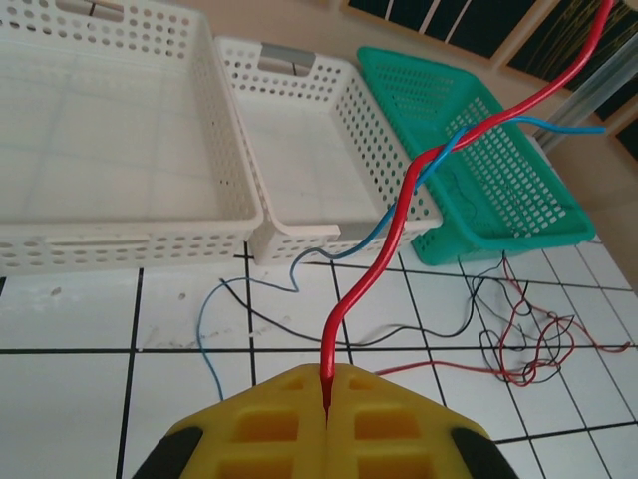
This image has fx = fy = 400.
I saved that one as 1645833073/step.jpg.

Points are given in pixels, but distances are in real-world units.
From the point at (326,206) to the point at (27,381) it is 341 mm.
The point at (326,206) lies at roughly 497 mm from the camera.
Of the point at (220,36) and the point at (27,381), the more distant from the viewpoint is the point at (220,36).
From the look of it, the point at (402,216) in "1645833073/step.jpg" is 92 mm from the camera.
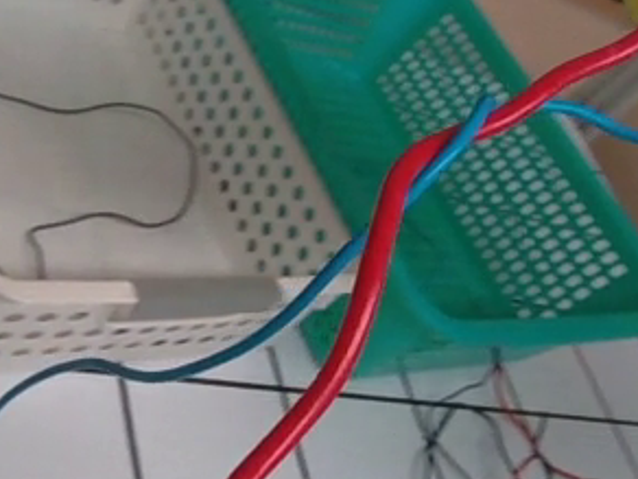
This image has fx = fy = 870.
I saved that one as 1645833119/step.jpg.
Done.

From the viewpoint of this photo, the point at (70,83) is 535 mm away.
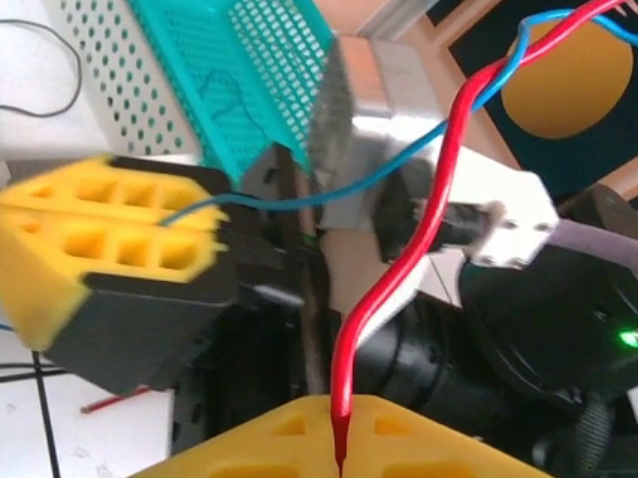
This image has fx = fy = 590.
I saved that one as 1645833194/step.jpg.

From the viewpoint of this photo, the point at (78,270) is 149 mm away.
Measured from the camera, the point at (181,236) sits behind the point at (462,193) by 25 mm.
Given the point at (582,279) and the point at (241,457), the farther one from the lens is the point at (582,279).
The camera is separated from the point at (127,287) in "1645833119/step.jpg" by 346 mm.
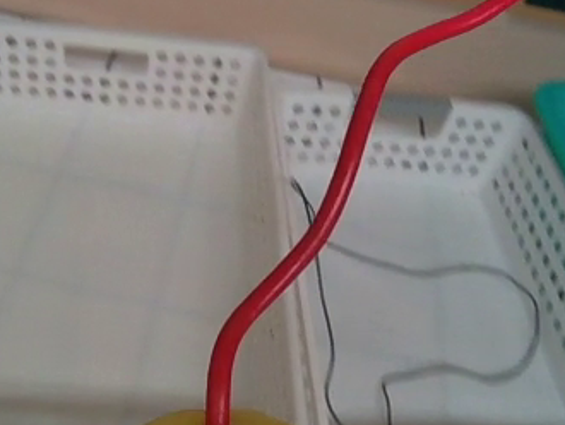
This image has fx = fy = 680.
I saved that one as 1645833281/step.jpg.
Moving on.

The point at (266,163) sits 469 mm from the camera.
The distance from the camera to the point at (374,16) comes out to 627 mm.
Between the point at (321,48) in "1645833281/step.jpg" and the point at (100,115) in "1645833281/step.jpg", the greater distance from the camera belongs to the point at (321,48) in "1645833281/step.jpg".
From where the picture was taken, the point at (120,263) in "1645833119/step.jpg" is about 465 mm away.
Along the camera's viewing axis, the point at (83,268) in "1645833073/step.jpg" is 332 mm out.
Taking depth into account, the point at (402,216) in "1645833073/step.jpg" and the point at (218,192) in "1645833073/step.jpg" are 368 mm apart.
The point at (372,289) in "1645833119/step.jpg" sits 94 mm from the camera.
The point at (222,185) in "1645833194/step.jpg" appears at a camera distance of 186 mm.
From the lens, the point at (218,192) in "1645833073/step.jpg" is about 434 mm away.
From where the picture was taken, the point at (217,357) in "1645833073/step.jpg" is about 342 mm away.
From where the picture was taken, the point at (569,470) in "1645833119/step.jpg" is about 590 mm away.
